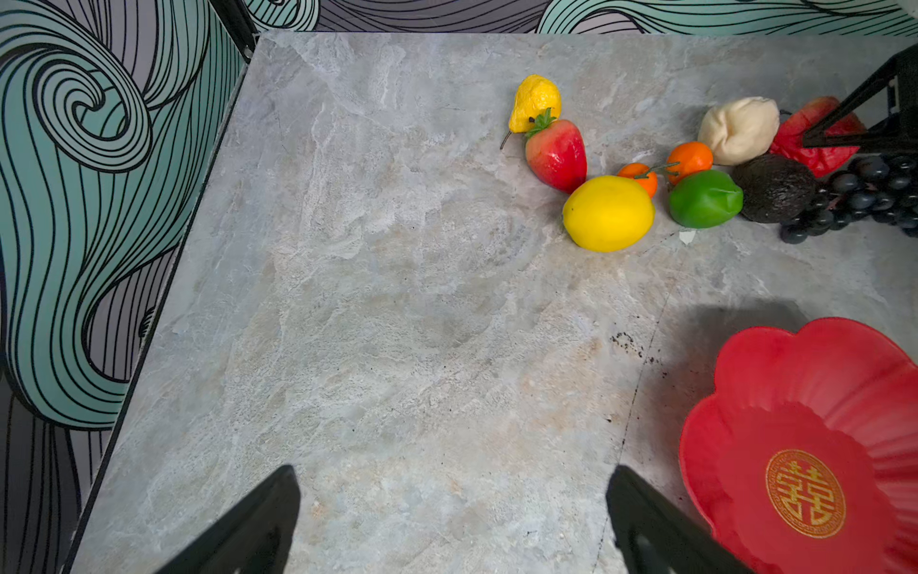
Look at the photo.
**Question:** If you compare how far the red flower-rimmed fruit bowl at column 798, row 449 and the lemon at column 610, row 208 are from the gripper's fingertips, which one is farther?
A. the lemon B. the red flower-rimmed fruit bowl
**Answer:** B

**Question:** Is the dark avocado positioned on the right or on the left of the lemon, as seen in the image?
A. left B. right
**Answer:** B

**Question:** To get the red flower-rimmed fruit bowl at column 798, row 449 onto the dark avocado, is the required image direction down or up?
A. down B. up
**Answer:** B

